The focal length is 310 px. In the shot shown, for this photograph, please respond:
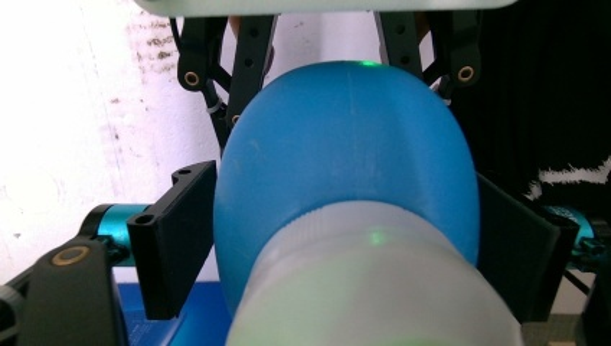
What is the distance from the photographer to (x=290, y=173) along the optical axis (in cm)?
6.5

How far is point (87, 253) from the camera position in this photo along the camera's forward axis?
0.213ft

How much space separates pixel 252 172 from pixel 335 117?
0.070 feet

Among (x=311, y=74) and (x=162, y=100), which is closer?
(x=311, y=74)

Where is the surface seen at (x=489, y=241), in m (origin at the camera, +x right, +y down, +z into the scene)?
(0.050, 0.019, 0.085)

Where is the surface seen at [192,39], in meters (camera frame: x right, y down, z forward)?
(-0.054, -0.063, 0.148)

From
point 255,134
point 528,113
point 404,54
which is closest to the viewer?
point 255,134

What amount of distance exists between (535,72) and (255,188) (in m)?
0.343

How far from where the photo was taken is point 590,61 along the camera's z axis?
0.917 ft

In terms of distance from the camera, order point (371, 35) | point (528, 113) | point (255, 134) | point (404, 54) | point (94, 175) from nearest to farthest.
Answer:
point (255, 134) < point (404, 54) < point (371, 35) < point (94, 175) < point (528, 113)

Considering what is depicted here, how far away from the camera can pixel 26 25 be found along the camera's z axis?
0.254 meters

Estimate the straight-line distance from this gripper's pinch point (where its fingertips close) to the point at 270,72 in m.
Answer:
0.186

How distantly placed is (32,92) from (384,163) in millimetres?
330

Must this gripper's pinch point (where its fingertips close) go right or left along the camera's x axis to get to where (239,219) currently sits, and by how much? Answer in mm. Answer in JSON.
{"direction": "left", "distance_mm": 24}

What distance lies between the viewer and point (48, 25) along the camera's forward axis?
0.254 m

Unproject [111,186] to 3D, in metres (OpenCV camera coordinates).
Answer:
(-0.181, 0.013, 0.290)

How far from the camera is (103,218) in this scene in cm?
8.1

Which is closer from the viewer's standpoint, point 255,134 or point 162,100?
point 255,134

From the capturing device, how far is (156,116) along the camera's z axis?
0.901 ft

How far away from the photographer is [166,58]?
0.862 ft

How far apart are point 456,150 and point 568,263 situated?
37mm

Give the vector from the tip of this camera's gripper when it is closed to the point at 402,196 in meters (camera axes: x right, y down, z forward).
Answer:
(0.010, -0.003, -0.049)

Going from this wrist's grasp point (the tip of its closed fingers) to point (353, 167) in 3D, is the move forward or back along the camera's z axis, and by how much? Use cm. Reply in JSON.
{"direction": "back", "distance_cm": 4.9}

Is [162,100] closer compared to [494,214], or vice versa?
[494,214]

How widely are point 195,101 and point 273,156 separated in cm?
23.1

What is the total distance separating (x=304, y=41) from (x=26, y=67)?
0.236m

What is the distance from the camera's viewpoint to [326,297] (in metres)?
0.042
